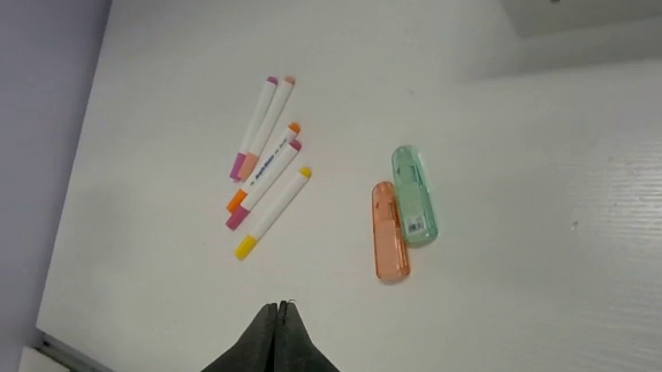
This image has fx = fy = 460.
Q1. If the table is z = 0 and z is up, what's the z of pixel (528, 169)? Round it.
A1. About 0cm.

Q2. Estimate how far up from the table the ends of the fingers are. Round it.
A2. About 22cm.

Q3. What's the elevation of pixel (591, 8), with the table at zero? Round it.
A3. About 2cm.

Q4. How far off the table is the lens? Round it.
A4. About 33cm.

